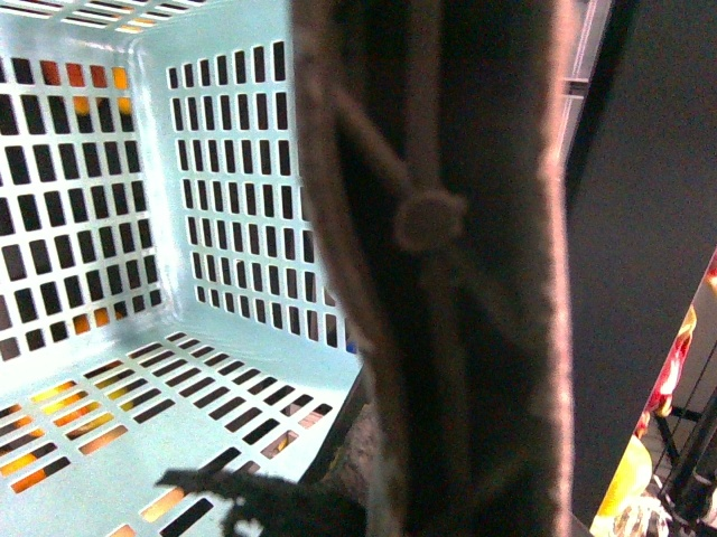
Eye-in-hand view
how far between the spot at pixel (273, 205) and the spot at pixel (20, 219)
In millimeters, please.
Straight line: 148 mm.
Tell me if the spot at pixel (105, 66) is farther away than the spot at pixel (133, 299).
no
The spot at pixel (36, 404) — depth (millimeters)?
Roughly 271 mm from the viewpoint.
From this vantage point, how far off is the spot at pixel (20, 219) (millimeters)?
Somewhere near 262 mm.
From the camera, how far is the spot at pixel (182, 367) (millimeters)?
Roughly 302 mm.
